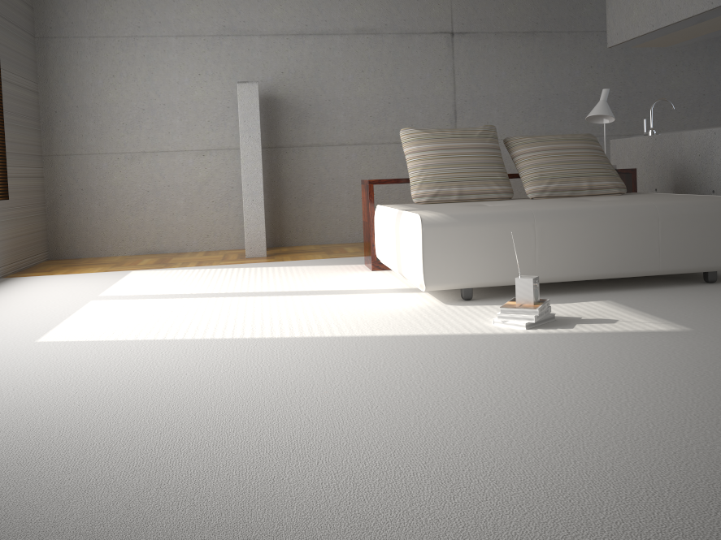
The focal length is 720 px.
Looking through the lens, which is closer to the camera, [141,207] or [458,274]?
[458,274]

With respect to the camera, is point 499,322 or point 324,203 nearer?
point 499,322

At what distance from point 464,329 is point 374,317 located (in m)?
0.56

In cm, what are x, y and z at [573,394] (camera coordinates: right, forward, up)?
(71, 244, -41)

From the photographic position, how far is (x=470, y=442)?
2.07 meters

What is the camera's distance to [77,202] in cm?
757

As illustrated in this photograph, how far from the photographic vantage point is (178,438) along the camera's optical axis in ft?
7.26

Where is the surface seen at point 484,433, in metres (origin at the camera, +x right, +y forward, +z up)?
(0.36, 2.13, -0.47)

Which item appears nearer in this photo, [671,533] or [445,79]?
[671,533]

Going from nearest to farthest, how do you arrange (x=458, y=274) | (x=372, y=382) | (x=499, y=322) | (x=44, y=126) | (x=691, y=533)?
(x=691, y=533), (x=372, y=382), (x=499, y=322), (x=458, y=274), (x=44, y=126)

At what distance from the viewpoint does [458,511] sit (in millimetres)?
1662

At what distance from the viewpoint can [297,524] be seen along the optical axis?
1646mm

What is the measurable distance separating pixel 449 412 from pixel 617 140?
225 inches

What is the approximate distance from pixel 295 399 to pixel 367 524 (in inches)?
36.8

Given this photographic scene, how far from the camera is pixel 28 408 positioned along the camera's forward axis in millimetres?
2579

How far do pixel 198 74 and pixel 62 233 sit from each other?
2201 millimetres

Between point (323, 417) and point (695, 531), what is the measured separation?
1.14 meters

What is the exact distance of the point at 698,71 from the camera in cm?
834

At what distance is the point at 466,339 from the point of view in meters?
3.28

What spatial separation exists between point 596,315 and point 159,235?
17.4ft

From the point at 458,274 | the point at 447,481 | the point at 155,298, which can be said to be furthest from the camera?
the point at 155,298

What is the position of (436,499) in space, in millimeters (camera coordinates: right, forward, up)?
(177, 1726, -533)

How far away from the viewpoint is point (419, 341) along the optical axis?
3.28 m
